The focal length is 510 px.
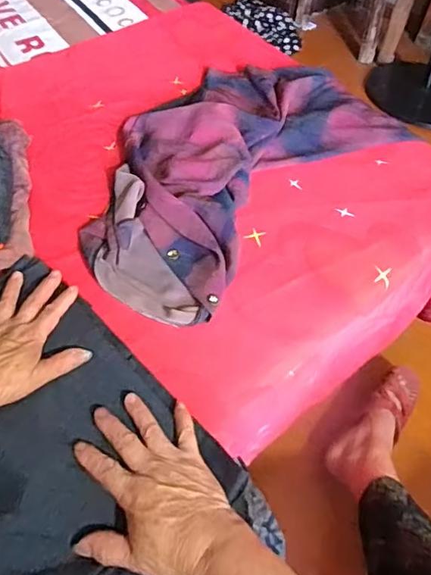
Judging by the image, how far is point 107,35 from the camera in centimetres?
101.6

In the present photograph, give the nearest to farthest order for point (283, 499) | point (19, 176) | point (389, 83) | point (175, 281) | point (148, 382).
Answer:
point (148, 382) → point (175, 281) → point (19, 176) → point (283, 499) → point (389, 83)

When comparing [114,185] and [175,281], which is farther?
[114,185]

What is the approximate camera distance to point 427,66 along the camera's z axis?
1738 mm

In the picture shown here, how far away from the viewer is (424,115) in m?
1.76

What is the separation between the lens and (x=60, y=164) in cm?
77.9

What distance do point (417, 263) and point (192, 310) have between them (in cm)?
34.2

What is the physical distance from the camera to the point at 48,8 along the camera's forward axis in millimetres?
1086

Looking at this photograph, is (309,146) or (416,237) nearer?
(416,237)

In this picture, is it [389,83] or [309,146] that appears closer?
[309,146]

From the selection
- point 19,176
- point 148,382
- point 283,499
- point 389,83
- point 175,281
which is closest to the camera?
point 148,382

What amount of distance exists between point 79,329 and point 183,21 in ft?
2.52

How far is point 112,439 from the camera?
21.36 inches

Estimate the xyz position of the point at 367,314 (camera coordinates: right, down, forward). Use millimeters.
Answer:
(207, 30, 709)

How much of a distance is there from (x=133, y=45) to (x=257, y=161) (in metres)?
0.45

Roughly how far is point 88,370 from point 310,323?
0.26 metres

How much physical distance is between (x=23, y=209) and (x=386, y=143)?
0.57m

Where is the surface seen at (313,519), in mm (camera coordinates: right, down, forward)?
(187, 417, 1075)

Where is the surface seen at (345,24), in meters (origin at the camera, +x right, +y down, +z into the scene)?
(0.552, -1.106, 1.945)

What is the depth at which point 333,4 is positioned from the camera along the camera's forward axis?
1.96 m

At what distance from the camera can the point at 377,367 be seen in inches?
42.71

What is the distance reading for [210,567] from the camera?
467mm

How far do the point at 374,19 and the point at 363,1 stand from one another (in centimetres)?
9.2
